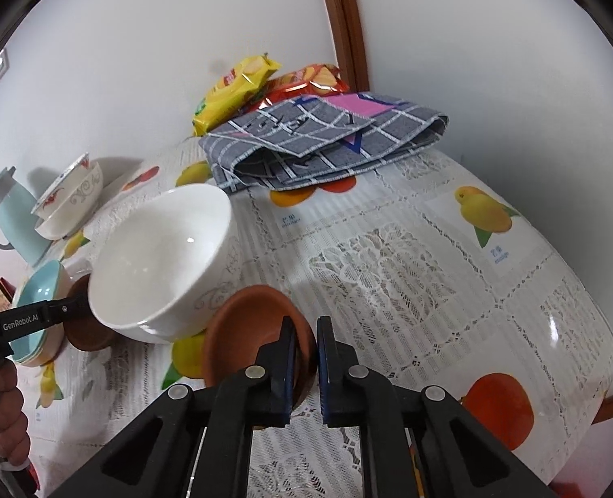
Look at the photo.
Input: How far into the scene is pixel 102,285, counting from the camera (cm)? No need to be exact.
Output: 13 cm
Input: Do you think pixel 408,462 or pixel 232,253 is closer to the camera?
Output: pixel 408,462
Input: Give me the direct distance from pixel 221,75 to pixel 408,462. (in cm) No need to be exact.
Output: 61 cm
